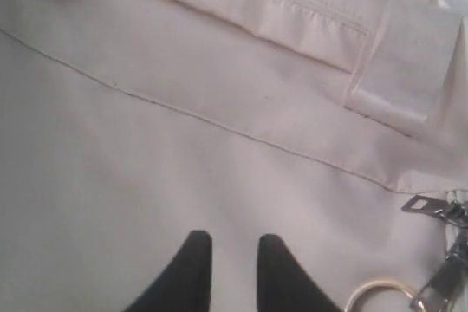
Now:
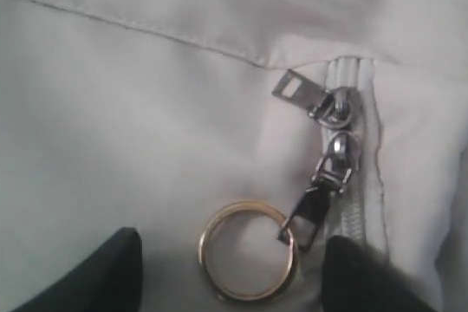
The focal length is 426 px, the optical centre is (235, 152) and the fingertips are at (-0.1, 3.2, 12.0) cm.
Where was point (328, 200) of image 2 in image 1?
[458, 276]
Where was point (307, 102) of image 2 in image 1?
[435, 210]
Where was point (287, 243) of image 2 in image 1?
out of view
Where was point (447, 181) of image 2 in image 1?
out of view
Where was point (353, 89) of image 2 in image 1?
out of view
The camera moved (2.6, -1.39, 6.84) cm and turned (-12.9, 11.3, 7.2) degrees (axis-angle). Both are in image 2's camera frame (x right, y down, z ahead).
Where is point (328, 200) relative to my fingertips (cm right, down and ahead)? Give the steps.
Same point in image 1: (458, 276)
Lens distortion: small
Corrected for the turn = (458, 276) rotated by (12.9, -11.3, -7.2) degrees = (361, 151)
Parallax in y = 151 - 200 = -49 px
Pixels from centre = 151 - 152 = -1 px
Depth = (focal length * move down - pixels from centre * move ahead) / parallax = (426 * (-1.39) - (-1) * 6.84) / (-49) = (-592.14 - (-6.84)) / (-49) = -585.3 / (-49) = 11.9 cm
Right of the camera = (x - centre x) * depth / focal length = (328 - 235) * 11.9 / 426 = 2.6 cm
Down from the camera = (y - centre y) * depth / focal length = (200 - 152) * 11.9 / 426 = 1.3 cm
Offset = (right, down, depth) - fingertips = (2.6, 1.3, 11.9) - (-0.1, 3.2, 12.0) = (2.7, -1.9, -0.1) cm
Between the fingers? no
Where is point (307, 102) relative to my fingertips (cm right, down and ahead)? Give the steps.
Same point in image 1: (435, 210)
Lens distortion: small
Corrected for the turn = (435, 210) rotated by (12.9, -11.3, -7.2) degrees = (339, 94)
Parallax in x = 339 - 307 = 32 px
Pixels from centre = 339 - 235 = 104 px
Depth = (focal length * move right - pixels from centre * move ahead) / parallax = (426 * 2.6 - 104 * 6.84) / 32 = (1107.6 - 711.36) / 32 = 396.24 / 32 = 12.4 cm
Right of the camera = (x - centre x) * depth / focal length = (307 - 235) * 12.4 / 426 = 2.1 cm
Down from the camera = (y - centre y) * depth / focal length = (102 - 152) * 12.4 / 426 = -1.5 cm
Offset = (right, down, depth) - fingertips = (2.1, -1.5, 12.4) - (-0.1, 3.2, 12.0) = (2.2, -4.7, 0.4) cm
Between the fingers? no
